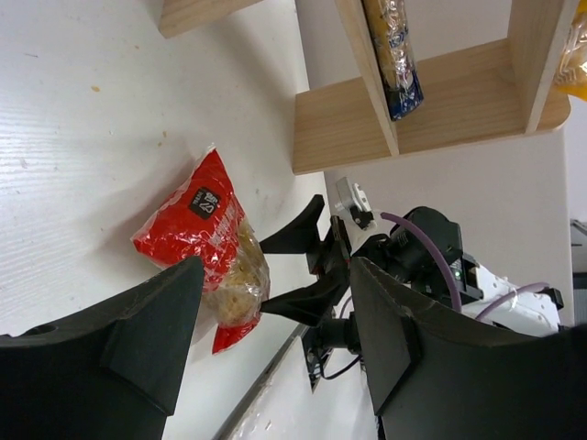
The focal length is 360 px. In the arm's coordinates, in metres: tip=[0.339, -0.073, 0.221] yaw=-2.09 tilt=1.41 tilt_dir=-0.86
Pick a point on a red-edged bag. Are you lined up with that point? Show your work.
Red-edged bag: pixel (200, 220)
Where the gripper would land if lowered straight down: (0, 292)
Offset right in the picture ≈ 0.128 m
Offset up in the picture ≈ 0.080 m
Picture right, in the arm's axes = (cos(yaw), sin(yaw)) = (cos(-2.09), sin(-2.09)) = (-0.496, -0.868)
Picture up, in the arm's axes = (-sin(yaw), cos(yaw)) = (0.868, -0.496)
Move = offset right × picture right + offset up × picture up = 0.128 × (-0.496, -0.868) + 0.080 × (0.868, -0.496) = (0.006, -0.151) m
Goal = tip + move = (0.339, -0.073) + (0.006, -0.151) = (0.345, -0.224) m
Length of the move = √(0.006² + (-0.151)²) = 0.151 m
Lined up (within 0.02 m)? 0.151 ≥ 0.02, so no
